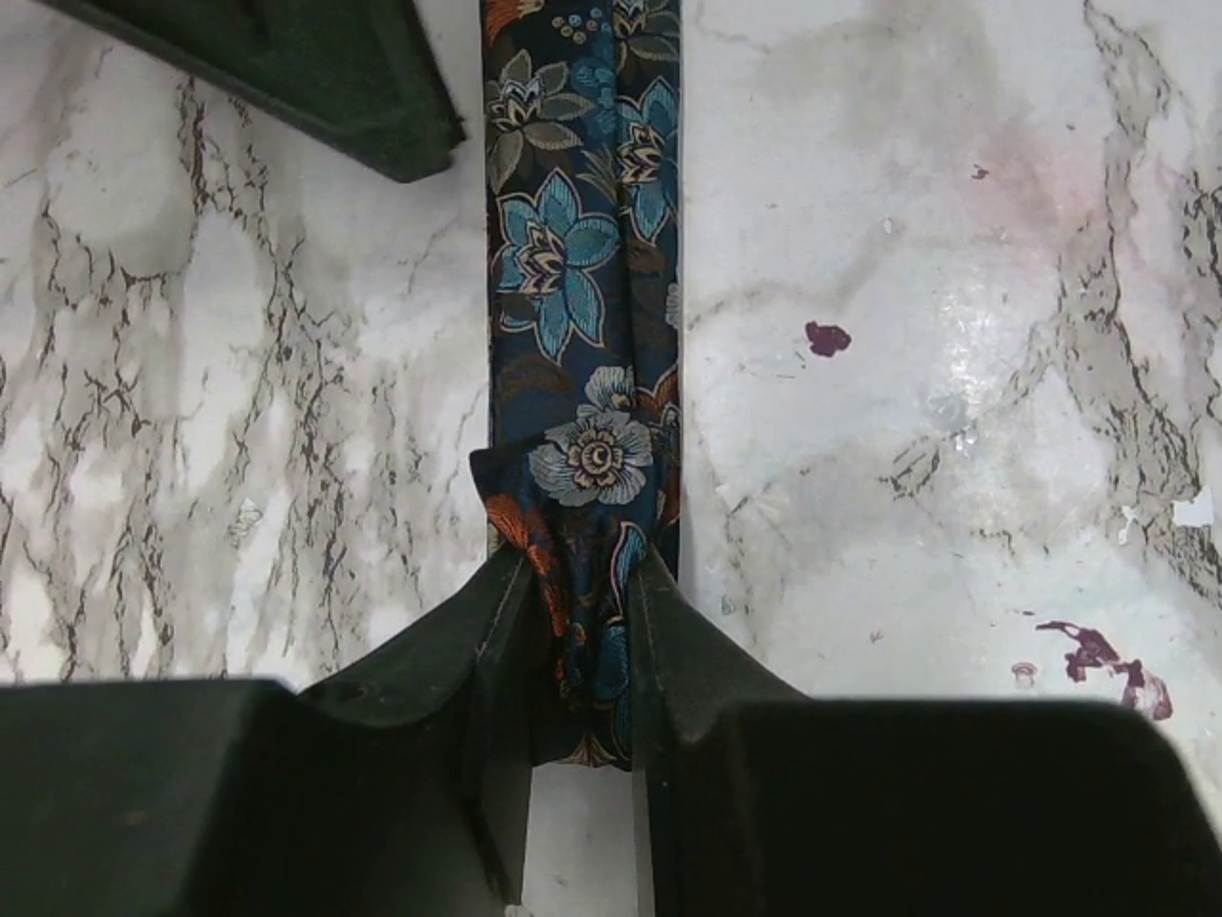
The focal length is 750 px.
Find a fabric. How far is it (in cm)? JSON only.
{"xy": [579, 469], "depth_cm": 13.7}
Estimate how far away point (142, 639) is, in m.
0.177
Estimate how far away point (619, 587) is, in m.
0.135
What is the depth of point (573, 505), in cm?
13.6
